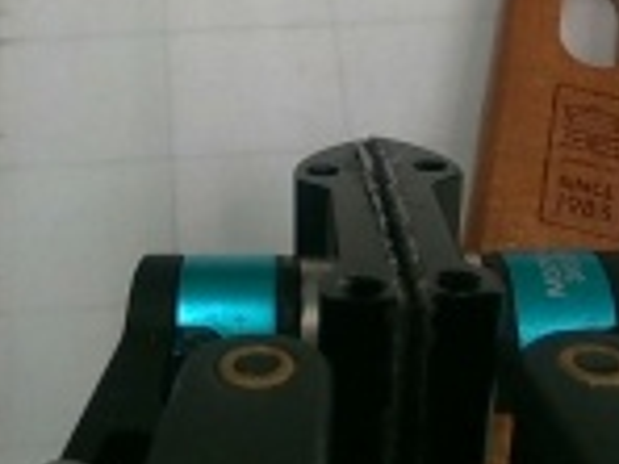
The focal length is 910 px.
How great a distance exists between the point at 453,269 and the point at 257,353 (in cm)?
1.8

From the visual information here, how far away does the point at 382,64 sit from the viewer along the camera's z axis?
12.4 cm

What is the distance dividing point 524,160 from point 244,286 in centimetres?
5.0

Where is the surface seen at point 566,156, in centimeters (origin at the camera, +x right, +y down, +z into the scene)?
(3.1, -0.9, 11.2)

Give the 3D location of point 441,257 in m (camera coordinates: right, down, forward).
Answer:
(0.011, 0.002, 0.075)

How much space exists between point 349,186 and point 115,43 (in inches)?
1.98

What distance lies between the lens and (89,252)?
4.34 inches

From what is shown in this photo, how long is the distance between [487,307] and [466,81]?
0.060m

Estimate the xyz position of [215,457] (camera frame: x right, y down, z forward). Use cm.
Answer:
(-0.6, 1.4, 5.6)

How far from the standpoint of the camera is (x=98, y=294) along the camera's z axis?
108 millimetres

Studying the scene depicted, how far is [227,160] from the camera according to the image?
11.7 cm

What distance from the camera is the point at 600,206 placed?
0.361 ft

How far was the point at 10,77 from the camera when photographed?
11.9 centimetres

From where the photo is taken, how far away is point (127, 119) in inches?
4.64

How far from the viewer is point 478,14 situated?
0.129 m

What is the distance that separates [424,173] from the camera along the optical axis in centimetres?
8.8
